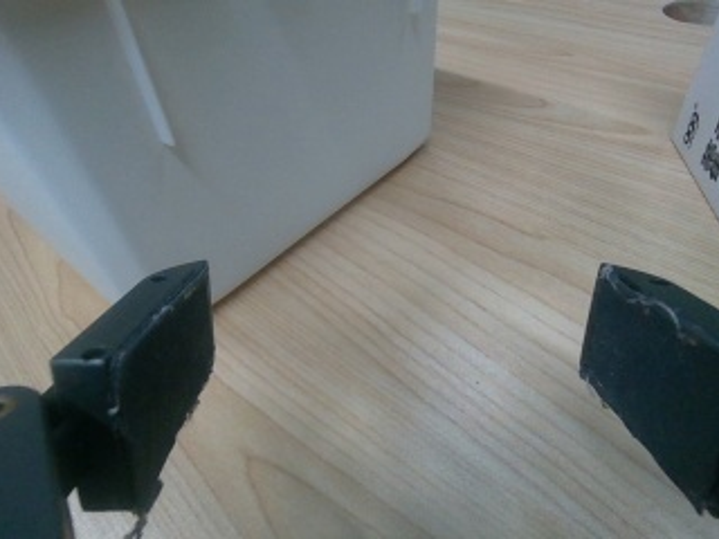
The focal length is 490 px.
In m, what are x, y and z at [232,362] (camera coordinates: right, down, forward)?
(-0.041, 0.030, 0.157)

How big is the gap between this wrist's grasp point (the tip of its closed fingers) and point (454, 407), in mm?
48

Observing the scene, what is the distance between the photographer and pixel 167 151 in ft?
0.42

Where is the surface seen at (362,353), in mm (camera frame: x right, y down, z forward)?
(1, 27, 156)

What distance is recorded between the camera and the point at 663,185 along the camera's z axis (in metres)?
0.20

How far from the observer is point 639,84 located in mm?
262

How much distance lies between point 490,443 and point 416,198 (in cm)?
10.9

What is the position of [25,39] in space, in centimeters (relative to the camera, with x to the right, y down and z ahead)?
(-6.5, -4.5, 9.3)

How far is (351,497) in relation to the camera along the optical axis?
12.5 cm

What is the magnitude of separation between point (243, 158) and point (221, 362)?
0.07 meters

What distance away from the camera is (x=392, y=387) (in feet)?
0.48

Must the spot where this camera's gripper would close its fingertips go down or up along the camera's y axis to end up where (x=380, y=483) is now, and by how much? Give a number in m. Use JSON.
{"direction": "down", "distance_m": 0.049}

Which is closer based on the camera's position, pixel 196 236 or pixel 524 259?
pixel 196 236

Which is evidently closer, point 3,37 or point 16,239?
point 3,37

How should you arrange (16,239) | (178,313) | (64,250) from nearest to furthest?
(178,313) < (64,250) < (16,239)

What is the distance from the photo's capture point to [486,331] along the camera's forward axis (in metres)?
0.16

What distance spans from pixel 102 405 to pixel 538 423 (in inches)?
4.43

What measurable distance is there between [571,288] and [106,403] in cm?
14.9

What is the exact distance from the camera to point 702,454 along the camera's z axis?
0.07 metres

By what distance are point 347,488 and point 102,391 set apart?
8.2 centimetres

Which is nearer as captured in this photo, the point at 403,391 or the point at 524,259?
the point at 403,391

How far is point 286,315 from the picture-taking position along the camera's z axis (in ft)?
0.56

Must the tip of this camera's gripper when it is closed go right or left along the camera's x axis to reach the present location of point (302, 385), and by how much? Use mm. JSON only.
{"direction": "left", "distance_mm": 24}

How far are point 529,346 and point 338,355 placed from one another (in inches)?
2.35

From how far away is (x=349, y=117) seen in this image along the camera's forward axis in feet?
0.58

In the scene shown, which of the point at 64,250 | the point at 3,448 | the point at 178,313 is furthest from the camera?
the point at 64,250

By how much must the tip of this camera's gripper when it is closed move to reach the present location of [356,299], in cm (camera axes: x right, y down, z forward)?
(-0.8, 0.4, 5.9)
